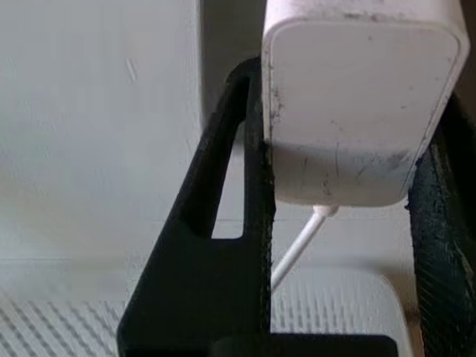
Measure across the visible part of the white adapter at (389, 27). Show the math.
True span ≈ 3.0 cm
Endpoints: (264, 22), (465, 30)
Span in the image = sqrt((465 - 264)^2 + (30 - 22)^2) = 201 px
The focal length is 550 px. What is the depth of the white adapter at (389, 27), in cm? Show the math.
Distance from the camera = focal length * true span / span in the image = 550 * 3.0 / 201 = 8.2 cm
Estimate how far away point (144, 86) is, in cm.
16.8
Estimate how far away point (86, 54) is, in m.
0.160
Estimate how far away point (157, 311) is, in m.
0.070
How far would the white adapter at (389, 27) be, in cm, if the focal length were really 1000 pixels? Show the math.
Distance from the camera = focal length * true span / span in the image = 1000 * 3.0 / 201 = 14.9 cm
